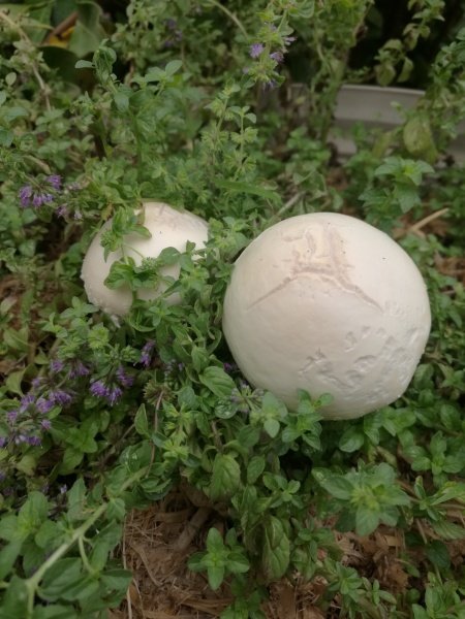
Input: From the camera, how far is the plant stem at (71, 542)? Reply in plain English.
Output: Estimated at 35.0 cm.
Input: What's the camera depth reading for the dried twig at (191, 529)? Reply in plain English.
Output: 45.0 cm, roughly.
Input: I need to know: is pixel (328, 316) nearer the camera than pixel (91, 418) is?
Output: Yes
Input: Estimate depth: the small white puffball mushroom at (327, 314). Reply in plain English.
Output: The small white puffball mushroom at (327, 314) sits about 38.9 cm away.
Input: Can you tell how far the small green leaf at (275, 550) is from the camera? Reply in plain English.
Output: Approximately 38.8 cm.
